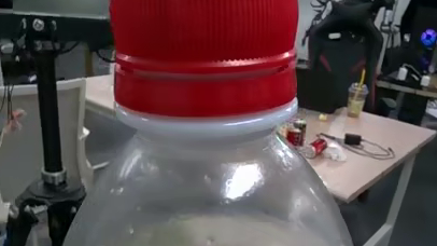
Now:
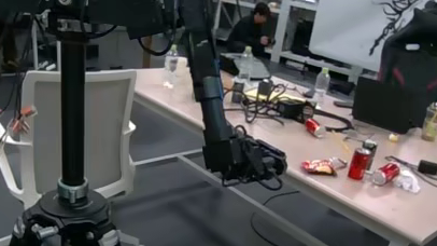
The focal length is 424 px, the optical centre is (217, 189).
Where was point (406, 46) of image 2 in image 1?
[329, 36]
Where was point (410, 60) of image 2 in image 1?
[334, 48]
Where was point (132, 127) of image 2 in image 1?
[86, 132]
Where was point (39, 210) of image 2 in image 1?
[29, 195]
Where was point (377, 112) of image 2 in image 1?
[307, 97]
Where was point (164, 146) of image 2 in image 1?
[116, 150]
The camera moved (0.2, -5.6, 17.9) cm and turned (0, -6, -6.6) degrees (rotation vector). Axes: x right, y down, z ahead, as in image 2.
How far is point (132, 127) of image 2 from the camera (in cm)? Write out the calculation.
In image 1: (86, 132)
Lens distortion: small
Corrected for the turn = (86, 132) rotated by (0, 6, 6.6) degrees = (140, 122)
Shift in x = 140 - 132 = 8 px, too small to triangulate
Depth by eye ≈ 188.8 cm
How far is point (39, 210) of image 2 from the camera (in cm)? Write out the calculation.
In image 1: (29, 195)
Lens distortion: small
Corrected for the turn = (29, 195) rotated by (0, 6, 6.6) degrees = (80, 176)
Shift in x = 80 - 39 = 41 px
Pixels from centre = 80 - 217 = -137 px
Depth = (focal length × move right - pixels from centre × move ahead) / shift = (424 × 0.2 - (-137) × 17.9) / 41 = (84.8 - (-2452.3)) / 41 = 2537.1 / 41 = 61.9 cm
